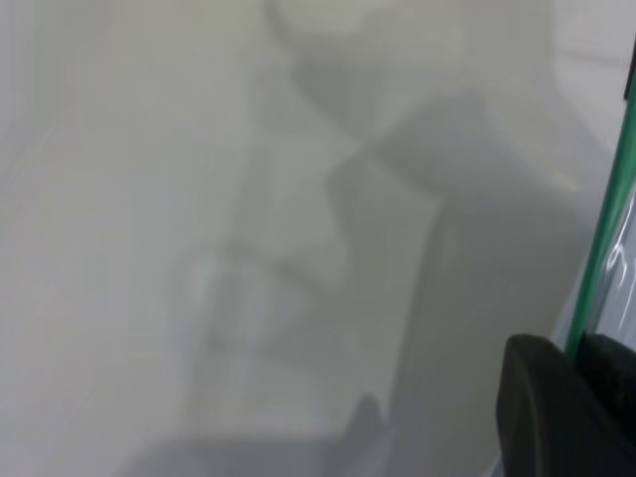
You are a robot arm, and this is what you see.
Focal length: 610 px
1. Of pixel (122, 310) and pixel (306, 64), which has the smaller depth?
Pixel (122, 310) is nearer.
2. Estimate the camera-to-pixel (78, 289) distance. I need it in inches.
I'd say 9.2 inches.
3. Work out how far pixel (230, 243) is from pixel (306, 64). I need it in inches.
I'd say 3.9 inches.
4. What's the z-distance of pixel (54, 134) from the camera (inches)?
Looks like 10.0 inches.
